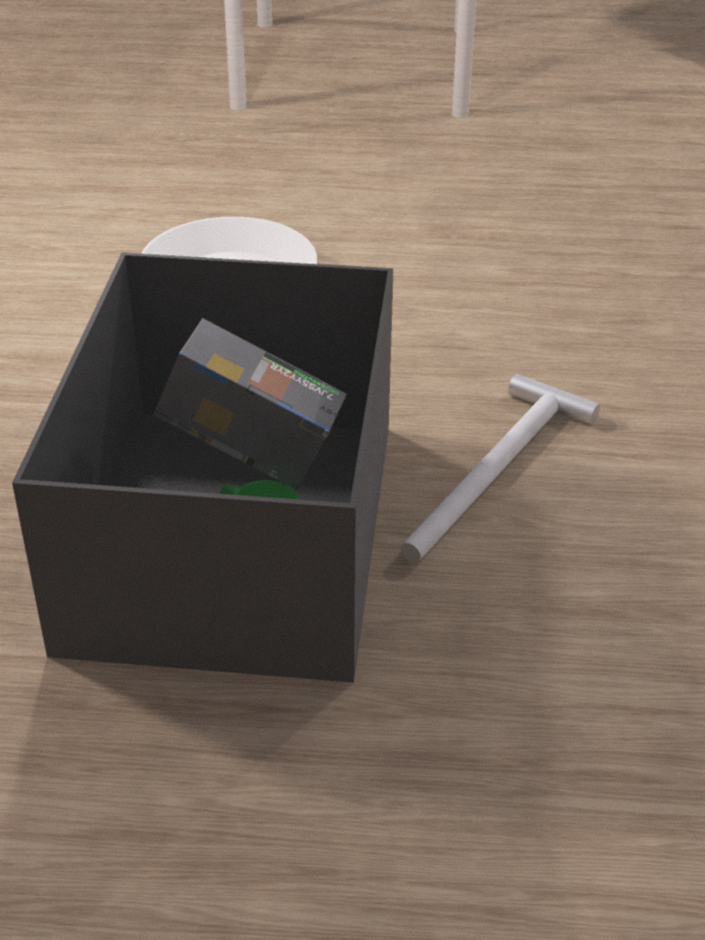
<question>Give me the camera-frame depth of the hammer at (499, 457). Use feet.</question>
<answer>Roughly 4.9ft.</answer>
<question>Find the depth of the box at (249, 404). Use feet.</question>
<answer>Around 4.3ft.</answer>
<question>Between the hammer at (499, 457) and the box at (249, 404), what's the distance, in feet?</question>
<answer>Approximately 1.1ft.</answer>
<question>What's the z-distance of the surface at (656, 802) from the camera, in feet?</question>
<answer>Looks like 3.8ft.</answer>
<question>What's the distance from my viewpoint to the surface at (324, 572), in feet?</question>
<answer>3.9ft.</answer>
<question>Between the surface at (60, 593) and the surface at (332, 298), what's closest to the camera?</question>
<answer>I'd say the surface at (60, 593).</answer>
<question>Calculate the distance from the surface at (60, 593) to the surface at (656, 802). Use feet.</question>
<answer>Looks like 1.9ft.</answer>
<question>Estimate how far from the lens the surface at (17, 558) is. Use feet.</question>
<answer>Its depth is about 4.6ft.</answer>
